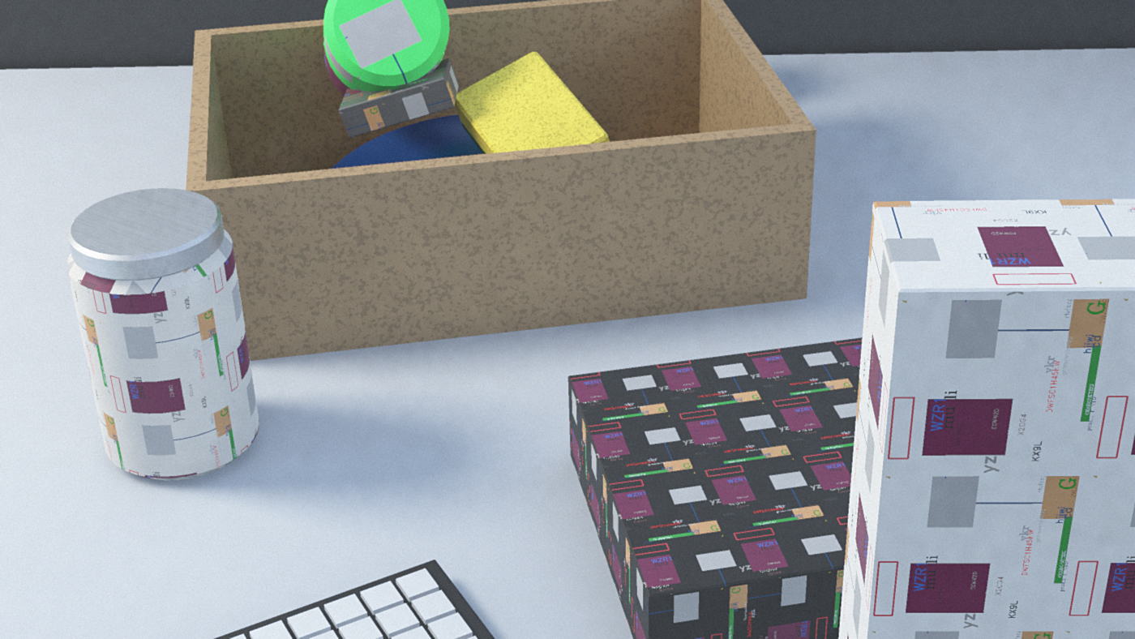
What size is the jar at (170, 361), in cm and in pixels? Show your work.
Real span ≈ 16.0 cm
Edge pixels: (136, 191), (194, 477)
Apparent span = √((194 - 136)² + (477 - 191)²) = 292 px
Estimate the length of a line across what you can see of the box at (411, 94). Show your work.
Real span ≈ 8.0 cm
Edge pixels: (341, 116), (456, 81)
Apparent span = √((456 - 341)² + (116 - 81)²) = 120 px
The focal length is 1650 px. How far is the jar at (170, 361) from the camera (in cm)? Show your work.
Distance from the camera = focal length × real span / apparent span = 1650 × 16.0 / 292 = 90.4 cm
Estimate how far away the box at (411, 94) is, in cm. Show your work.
Distance from the camera = focal length × real span / apparent span = 1650 × 8.0 / 120 = 110.0 cm
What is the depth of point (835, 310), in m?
1.058
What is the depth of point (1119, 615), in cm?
55.5
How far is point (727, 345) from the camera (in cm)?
102.6
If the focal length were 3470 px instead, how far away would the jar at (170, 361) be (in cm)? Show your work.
Distance from the camera = focal length × real span / apparent span = 3470 × 16.0 / 292 = 190.1 cm
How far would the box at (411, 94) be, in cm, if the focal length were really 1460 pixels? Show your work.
Distance from the camera = focal length × real span / apparent span = 1460 × 8.0 / 120 = 97.3 cm
